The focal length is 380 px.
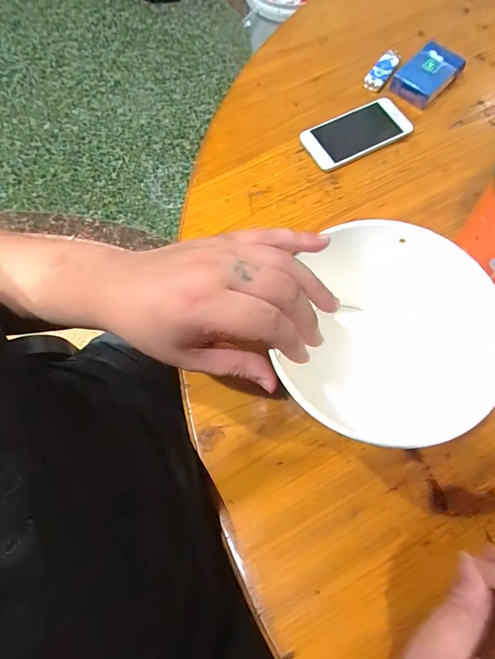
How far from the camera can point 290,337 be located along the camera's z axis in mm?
233

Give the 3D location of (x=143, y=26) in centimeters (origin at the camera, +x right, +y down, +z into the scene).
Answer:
(-45.2, -131.7, 164.2)

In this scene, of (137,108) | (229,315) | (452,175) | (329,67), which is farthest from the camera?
(137,108)

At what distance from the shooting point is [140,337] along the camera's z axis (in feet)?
0.855

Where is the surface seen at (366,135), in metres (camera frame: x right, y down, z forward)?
(0.147, -0.240, 0.467)

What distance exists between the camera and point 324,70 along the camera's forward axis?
0.508 meters

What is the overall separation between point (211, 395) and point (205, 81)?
5.122ft

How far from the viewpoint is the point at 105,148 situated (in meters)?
1.421

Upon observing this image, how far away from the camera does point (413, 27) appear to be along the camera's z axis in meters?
0.543

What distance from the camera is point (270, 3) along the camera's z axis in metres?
1.303

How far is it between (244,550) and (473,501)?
8.31 inches

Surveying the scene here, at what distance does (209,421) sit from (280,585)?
0.495 ft

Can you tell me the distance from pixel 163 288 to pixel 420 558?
0.317 metres

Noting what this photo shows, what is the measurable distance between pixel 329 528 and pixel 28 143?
1681mm

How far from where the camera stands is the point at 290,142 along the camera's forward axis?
470 mm

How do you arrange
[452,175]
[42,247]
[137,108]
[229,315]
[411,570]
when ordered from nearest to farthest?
[229,315], [42,247], [411,570], [452,175], [137,108]

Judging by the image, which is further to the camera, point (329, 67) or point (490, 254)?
point (329, 67)

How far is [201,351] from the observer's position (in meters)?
0.256

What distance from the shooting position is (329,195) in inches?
17.72

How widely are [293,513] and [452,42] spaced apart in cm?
64.0

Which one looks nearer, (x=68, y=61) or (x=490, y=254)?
(x=490, y=254)

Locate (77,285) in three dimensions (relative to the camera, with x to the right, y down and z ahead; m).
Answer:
(-0.119, -0.031, 0.266)
